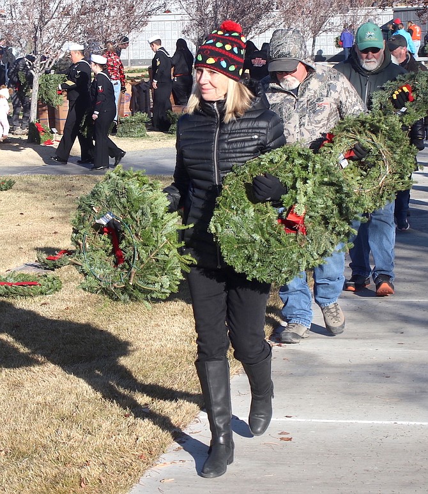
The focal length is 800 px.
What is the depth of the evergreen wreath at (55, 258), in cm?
813.3
